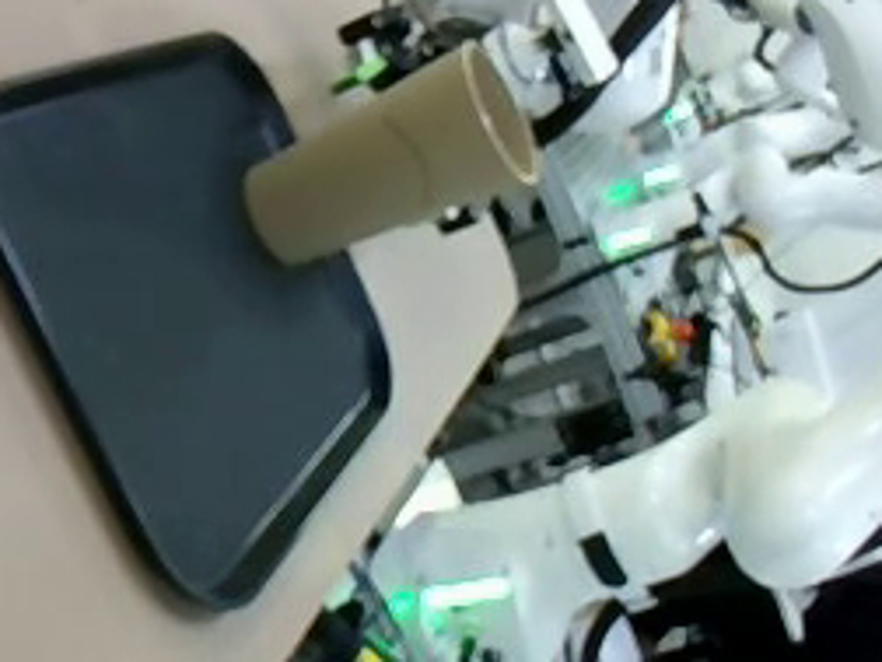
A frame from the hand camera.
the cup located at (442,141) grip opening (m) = 0.073
